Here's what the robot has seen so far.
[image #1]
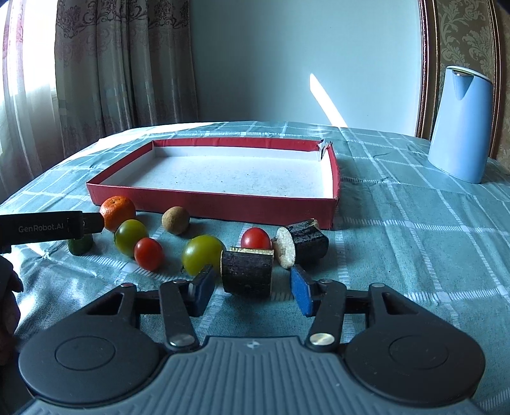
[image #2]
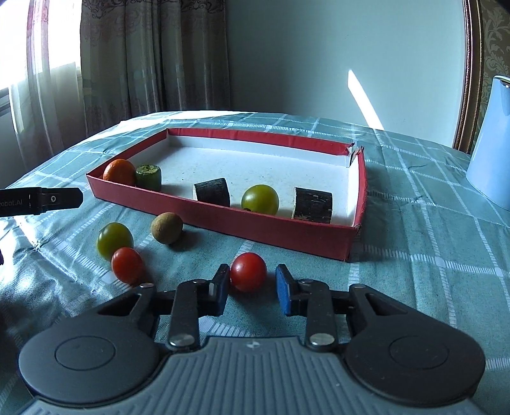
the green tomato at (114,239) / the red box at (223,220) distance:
9.0 cm
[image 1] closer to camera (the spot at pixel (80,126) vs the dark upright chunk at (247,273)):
The dark upright chunk at (247,273)
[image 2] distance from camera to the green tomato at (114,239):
16.5 cm
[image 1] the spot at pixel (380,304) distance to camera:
7.0 cm
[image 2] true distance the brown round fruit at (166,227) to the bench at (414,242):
22.3 cm
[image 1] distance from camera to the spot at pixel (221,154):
39.1 cm
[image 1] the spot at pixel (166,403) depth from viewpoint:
3.4 cm
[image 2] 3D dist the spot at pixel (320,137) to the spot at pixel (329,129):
8.1 cm
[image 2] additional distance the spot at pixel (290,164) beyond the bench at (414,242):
12.9 cm
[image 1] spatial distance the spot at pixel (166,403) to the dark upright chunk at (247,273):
11.5 cm
